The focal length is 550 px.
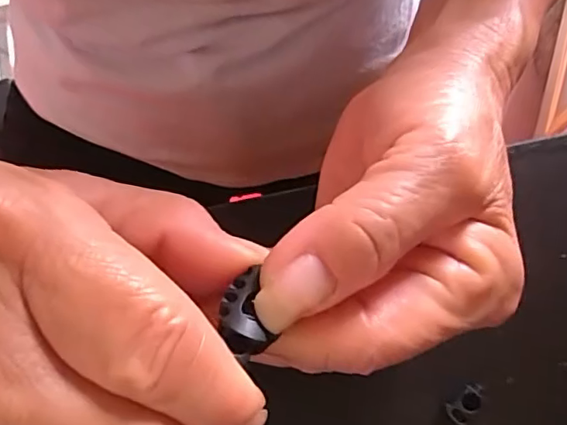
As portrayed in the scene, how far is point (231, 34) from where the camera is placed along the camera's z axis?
0.966 ft

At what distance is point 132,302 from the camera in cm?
10.6

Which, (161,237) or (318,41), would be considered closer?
(161,237)

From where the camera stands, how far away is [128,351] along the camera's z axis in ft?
0.34

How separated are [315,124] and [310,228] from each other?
0.22 meters

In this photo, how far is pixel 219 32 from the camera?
0.29 metres

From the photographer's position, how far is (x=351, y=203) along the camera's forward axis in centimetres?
13.7

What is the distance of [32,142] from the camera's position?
419mm

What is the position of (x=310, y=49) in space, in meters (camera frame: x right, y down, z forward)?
(0.015, -0.093, 0.314)

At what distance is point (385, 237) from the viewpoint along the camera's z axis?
13.3 centimetres

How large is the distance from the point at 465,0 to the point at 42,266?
0.18m

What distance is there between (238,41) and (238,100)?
0.03m

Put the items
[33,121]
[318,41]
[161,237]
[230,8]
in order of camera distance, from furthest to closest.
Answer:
1. [33,121]
2. [318,41]
3. [230,8]
4. [161,237]

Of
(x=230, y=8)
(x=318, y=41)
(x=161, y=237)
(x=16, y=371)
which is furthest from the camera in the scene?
(x=318, y=41)

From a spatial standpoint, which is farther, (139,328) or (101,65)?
(101,65)

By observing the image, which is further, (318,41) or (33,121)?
(33,121)

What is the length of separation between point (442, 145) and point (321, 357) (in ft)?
0.20

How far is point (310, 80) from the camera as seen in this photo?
1.071 feet

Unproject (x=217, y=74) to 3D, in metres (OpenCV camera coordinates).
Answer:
(-0.037, -0.076, 0.302)

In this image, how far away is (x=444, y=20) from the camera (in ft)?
0.67

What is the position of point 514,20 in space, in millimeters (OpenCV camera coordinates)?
(81, -68, 196)

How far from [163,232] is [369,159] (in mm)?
60
